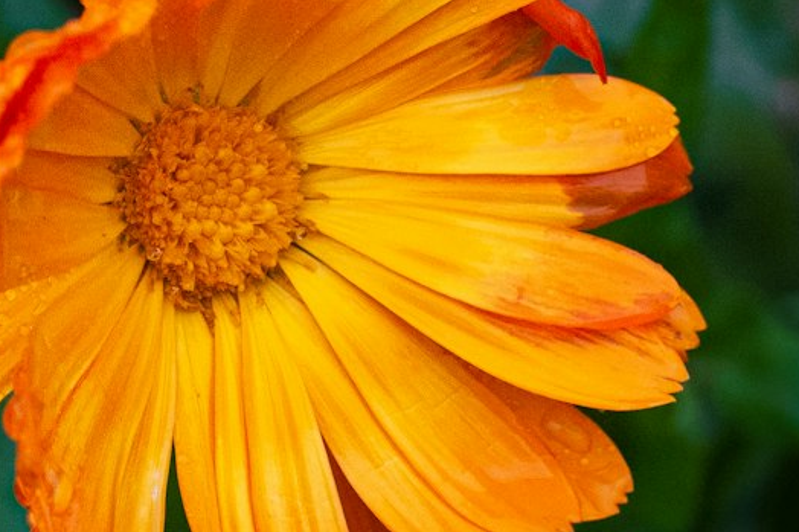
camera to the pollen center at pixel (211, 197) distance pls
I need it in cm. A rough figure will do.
Somewhere near 21 cm.
